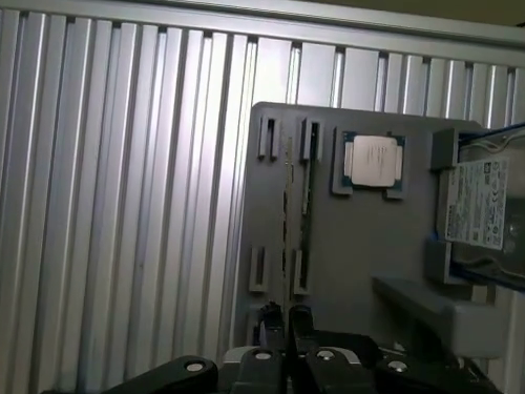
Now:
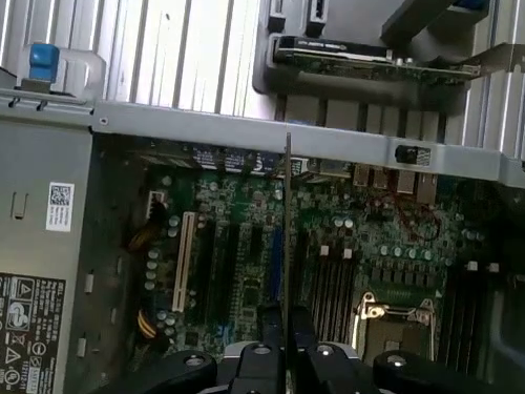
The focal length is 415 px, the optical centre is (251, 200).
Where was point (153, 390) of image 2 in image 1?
on the gripper
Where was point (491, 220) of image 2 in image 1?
out of view
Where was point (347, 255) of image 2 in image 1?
out of view
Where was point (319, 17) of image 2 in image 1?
[303, 288]
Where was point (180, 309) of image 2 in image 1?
out of view
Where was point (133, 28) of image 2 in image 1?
[103, 294]
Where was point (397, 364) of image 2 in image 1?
on the gripper
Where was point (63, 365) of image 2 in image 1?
out of view
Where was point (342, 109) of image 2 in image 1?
hidden
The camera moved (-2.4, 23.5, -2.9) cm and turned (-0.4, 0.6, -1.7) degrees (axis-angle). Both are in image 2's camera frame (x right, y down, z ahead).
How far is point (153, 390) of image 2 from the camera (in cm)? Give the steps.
Match in image 1: it moves with the camera, so can't triangulate
Depth ≈ 8.9 cm
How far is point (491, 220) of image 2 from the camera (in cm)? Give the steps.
Match in image 1: out of view, so can't triangulate
Depth ≈ 38.4 cm
